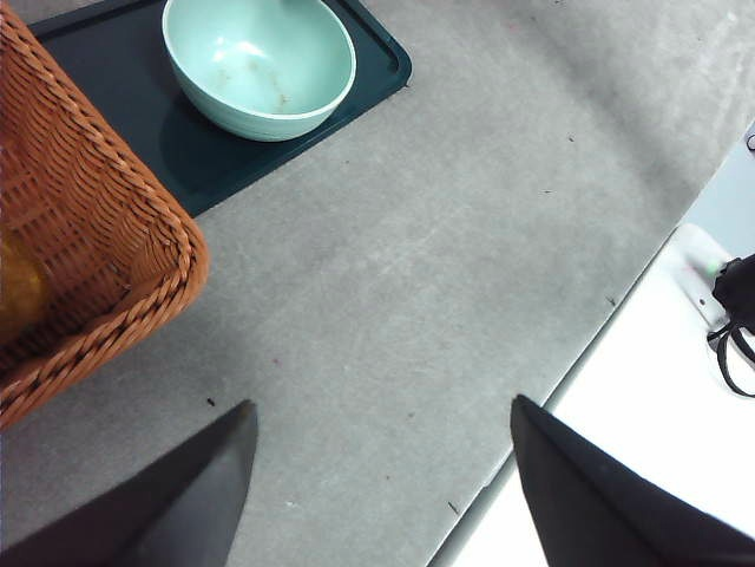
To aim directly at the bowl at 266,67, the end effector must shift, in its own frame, up.
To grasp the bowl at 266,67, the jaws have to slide left.
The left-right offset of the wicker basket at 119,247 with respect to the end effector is 14.7cm left.
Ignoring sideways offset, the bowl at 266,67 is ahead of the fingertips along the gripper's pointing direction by 32.5cm.
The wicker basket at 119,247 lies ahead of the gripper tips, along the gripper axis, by 17.8cm.
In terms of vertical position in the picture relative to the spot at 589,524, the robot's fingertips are further up.
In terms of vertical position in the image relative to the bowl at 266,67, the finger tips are further down.
